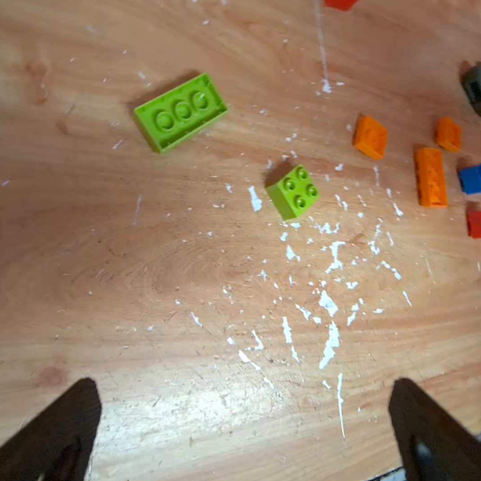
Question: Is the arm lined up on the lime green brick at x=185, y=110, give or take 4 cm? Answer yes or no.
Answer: No.

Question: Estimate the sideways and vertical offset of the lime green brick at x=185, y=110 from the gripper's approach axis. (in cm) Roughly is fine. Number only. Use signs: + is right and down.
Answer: (-4, -6)

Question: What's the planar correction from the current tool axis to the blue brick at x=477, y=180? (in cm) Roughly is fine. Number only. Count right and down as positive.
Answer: (29, 4)

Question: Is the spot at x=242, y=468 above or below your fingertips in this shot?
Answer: Below.

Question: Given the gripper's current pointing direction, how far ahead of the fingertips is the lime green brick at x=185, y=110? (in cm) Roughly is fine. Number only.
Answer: 17

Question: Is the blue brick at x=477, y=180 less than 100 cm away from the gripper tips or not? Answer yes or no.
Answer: Yes.

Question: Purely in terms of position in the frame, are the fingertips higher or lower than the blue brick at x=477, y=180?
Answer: Lower.

